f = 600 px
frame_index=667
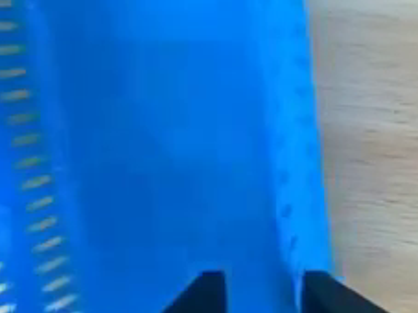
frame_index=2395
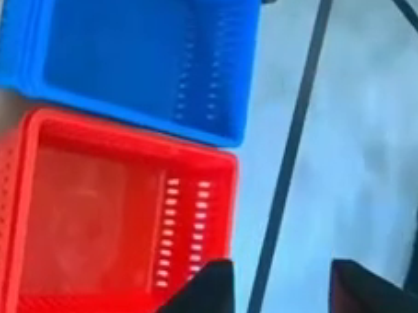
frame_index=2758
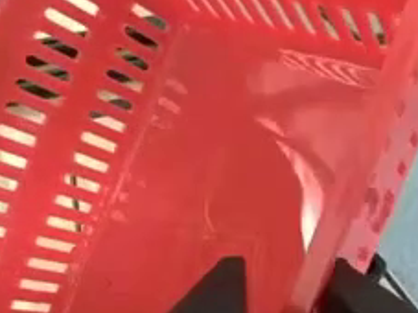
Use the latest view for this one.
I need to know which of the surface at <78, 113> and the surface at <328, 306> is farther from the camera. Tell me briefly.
The farther one is the surface at <78, 113>.
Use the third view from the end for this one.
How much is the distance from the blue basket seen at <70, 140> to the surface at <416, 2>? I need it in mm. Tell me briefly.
Just about 106 mm.
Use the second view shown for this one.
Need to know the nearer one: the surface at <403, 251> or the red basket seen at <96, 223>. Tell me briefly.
Closer: the red basket seen at <96, 223>
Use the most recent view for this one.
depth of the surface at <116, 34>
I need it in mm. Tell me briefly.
That's 205 mm.
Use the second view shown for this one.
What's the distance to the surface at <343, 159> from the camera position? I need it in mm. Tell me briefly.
The camera is 2115 mm from the surface at <343, 159>.
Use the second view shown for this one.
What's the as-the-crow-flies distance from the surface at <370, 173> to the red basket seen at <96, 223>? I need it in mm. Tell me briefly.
2008 mm or so.
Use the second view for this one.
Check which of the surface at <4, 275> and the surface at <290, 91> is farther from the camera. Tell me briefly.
The surface at <290, 91> is more distant.
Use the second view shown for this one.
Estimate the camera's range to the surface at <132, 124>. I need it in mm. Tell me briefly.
The surface at <132, 124> sits about 306 mm away.
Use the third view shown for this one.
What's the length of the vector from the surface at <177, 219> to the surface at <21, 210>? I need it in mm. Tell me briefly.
About 51 mm, straight-line.
